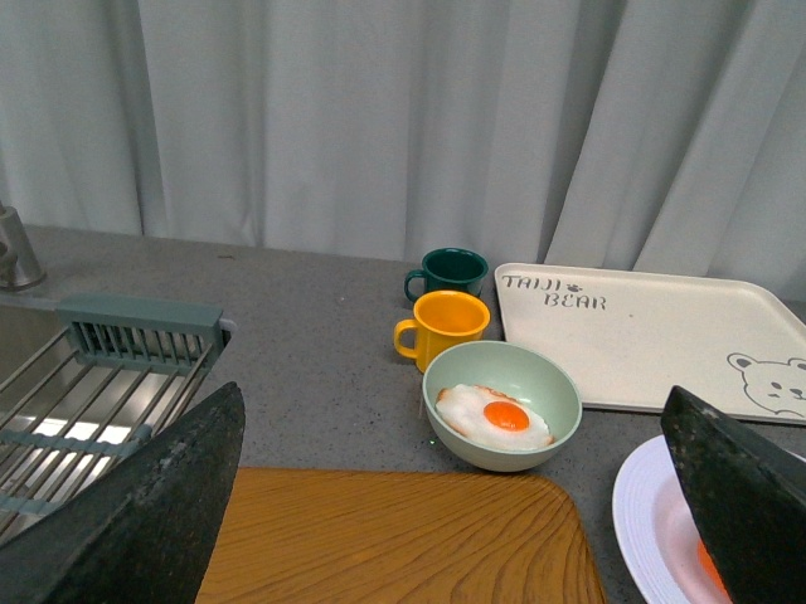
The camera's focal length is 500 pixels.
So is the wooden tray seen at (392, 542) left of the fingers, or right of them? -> Left
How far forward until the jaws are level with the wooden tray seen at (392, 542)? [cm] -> 14.5 cm
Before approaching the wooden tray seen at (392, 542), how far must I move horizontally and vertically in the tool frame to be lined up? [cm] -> Left by 1.7 cm, down by 25.3 cm
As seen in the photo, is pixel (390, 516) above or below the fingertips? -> Below
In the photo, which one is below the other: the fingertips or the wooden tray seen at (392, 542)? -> The wooden tray seen at (392, 542)
